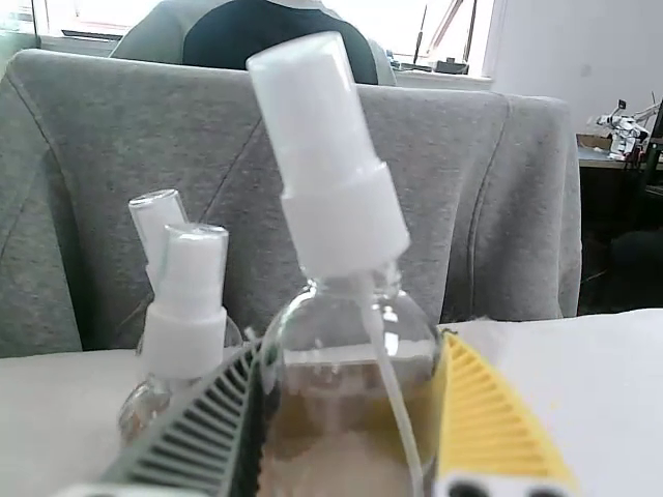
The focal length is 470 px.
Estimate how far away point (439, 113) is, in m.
0.36
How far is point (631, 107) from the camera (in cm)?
222.6
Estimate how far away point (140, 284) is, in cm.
36.0
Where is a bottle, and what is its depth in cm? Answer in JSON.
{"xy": [184, 318], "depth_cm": 13.5}
